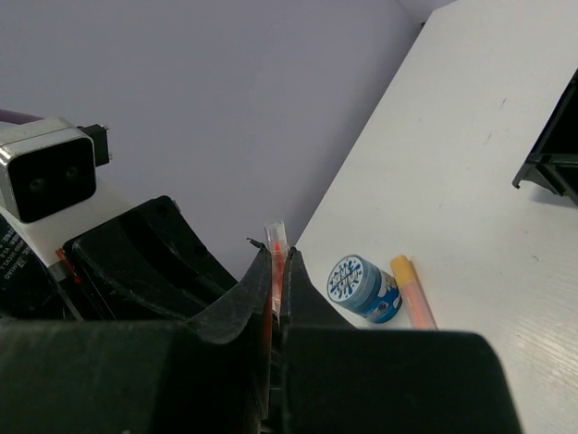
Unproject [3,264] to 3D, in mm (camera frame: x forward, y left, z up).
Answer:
(217, 170, -28)

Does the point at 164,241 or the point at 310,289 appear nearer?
the point at 310,289

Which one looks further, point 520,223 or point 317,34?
point 317,34

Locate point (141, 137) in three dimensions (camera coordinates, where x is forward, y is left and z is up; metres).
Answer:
(0.621, 0.253, 0.136)

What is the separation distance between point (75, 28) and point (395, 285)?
1.986ft

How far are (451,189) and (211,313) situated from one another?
44.5 centimetres

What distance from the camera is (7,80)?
0.54 metres

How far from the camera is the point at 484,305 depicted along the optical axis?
0.35 m

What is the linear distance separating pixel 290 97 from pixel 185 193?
0.909 ft

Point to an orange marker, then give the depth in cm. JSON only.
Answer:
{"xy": [411, 291], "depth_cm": 41.8}

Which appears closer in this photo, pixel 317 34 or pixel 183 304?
pixel 183 304

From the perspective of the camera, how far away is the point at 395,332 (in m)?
0.03

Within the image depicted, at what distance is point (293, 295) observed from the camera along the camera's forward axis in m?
0.10

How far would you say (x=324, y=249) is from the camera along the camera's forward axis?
2.074 ft

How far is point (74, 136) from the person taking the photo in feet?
0.60

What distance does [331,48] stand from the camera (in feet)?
2.40

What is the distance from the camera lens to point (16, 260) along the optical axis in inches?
8.68

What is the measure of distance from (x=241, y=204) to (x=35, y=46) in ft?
1.33
